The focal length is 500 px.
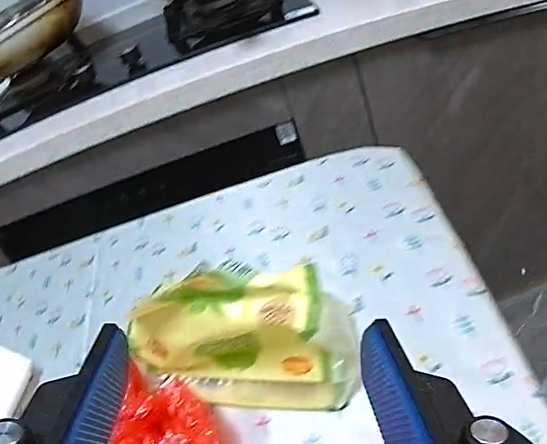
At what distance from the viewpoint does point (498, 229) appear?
100.1cm

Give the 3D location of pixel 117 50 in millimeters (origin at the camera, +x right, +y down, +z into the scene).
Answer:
(-333, -369, 1009)

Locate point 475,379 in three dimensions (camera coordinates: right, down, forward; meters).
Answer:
(0.135, 0.105, 0.307)

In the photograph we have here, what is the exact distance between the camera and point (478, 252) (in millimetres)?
1035

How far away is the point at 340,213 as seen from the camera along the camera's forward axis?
486mm

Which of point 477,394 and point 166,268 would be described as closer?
point 477,394

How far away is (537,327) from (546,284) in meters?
0.122

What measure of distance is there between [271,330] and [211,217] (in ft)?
0.857

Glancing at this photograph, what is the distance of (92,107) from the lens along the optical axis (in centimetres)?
77.5

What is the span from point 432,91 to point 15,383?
2.392ft

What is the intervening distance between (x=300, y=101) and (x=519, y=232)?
23.38 inches

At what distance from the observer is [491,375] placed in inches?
12.00

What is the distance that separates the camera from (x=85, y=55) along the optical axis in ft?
3.415

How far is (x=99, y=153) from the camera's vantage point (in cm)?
77.8

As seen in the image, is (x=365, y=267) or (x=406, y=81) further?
(x=406, y=81)

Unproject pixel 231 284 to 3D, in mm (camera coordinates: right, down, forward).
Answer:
(-27, 40, 324)

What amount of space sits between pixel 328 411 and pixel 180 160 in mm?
568

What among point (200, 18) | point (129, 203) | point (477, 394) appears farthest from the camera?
point (200, 18)

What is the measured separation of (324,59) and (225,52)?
161 millimetres

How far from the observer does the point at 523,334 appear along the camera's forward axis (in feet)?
3.623

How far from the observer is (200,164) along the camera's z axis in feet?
2.683

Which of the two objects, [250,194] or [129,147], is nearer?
[250,194]

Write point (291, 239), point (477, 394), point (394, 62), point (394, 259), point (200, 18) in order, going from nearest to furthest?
1. point (477, 394)
2. point (394, 259)
3. point (291, 239)
4. point (394, 62)
5. point (200, 18)
